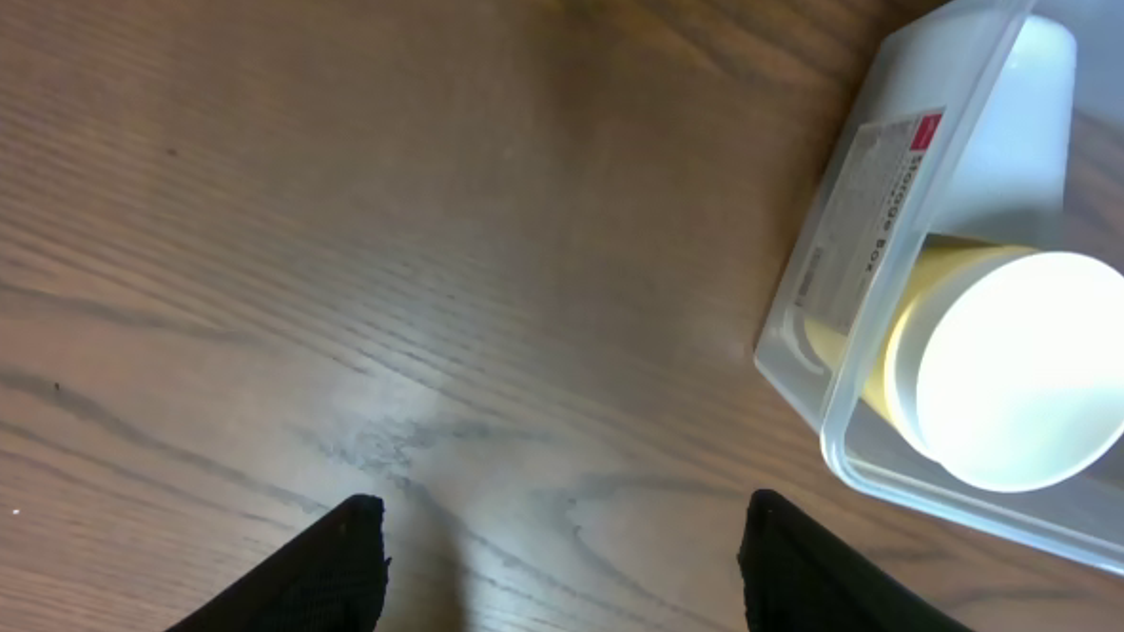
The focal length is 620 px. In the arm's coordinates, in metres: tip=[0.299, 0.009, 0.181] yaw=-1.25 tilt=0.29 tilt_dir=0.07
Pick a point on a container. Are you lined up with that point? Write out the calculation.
Container: pixel (923, 124)
Spot straight below the gripper: (517, 304)
Gap right in the image ≈ 0.133 m
Gap up in the image ≈ 0.075 m
Image right, in the arm's axes = (cos(yaw), sin(yaw)) = (cos(-1.25), sin(-1.25)) = (0.315, -0.949)
Image up, in the arm's axes = (-sin(yaw), cos(yaw)) = (0.949, 0.315)
Move = gap right * image right + gap up * image up = 0.133 * (0.315, -0.949) + 0.075 * (0.949, 0.315) = (0.113, -0.103) m
New position = tip + move = (0.299, 0.009) + (0.113, -0.103) = (0.412, -0.094) m
Distance to move = sqrt(0.113^2 + (-0.103)^2) = 0.153 m
Lined up (within 0.02 m)? 0.153 >= 0.02, so no
